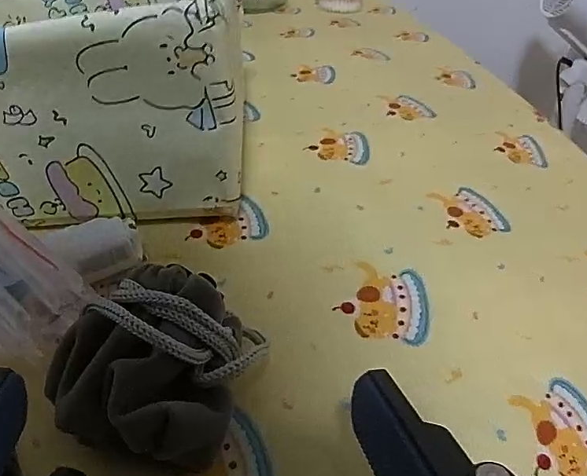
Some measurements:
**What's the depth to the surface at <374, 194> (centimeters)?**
23.5 cm

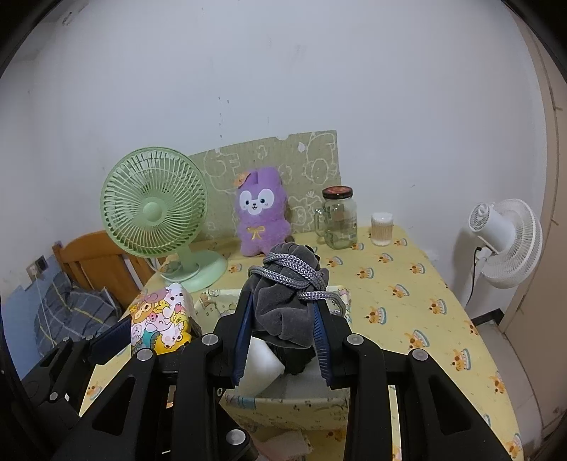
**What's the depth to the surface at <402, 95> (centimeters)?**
42.7 cm

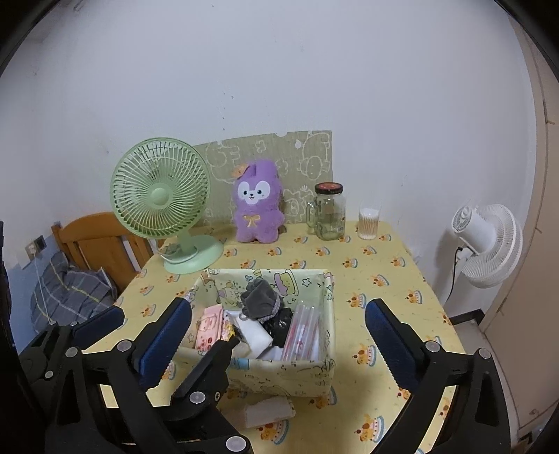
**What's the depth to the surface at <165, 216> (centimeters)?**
38.7 cm

